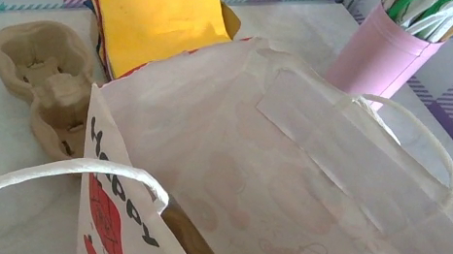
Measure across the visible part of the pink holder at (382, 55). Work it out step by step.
Physical size ~ 9.7 cm
Edge pixels: (352, 38), (408, 79)
Apparent size = sqrt((408 - 352)**2 + (79 - 38)**2) = 69 px
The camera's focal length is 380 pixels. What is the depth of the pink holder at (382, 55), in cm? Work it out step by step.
Depth = focal length * physical size / apparent size = 380 * 9.7 / 69 = 53.4 cm
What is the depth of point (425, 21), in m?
0.465
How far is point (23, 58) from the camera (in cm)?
46.8
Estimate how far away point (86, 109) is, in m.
0.444
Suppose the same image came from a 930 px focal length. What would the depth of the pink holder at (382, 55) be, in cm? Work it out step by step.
Depth = focal length * physical size / apparent size = 930 * 9.7 / 69 = 130.7 cm
